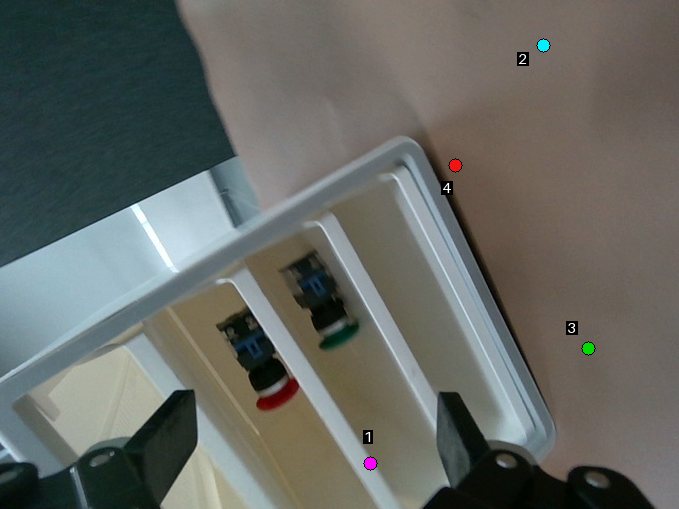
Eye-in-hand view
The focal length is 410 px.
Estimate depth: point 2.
approx. 0.195 m
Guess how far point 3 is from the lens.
approx. 0.272 m
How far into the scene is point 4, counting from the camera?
approx. 0.286 m
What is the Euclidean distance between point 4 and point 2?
approx. 0.100 m
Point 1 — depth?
approx. 0.288 m
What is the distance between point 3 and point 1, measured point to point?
approx. 0.168 m
